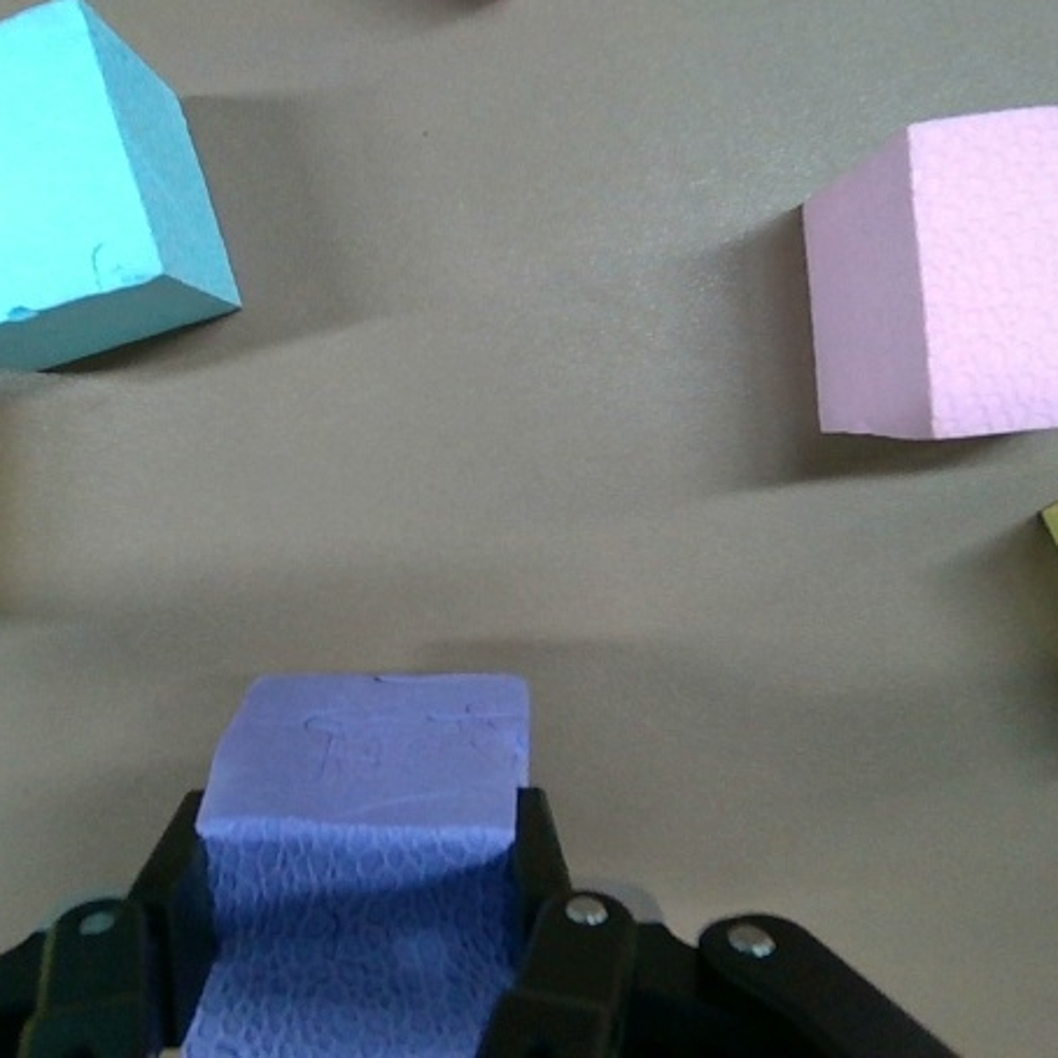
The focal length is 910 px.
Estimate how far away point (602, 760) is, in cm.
24.2
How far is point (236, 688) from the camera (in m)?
0.25
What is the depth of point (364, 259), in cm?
23.7
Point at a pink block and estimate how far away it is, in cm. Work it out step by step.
Location: (986, 259)
Edges: (980, 115), (1005, 429)
Span in the image = sqrt((1005 - 980)**2 + (429 - 115)**2) = 315 px
Physical span ~ 5.8 cm
Depth = focal length * physical span / span in the image = 910 * 5.8 / 315 = 16.8 cm
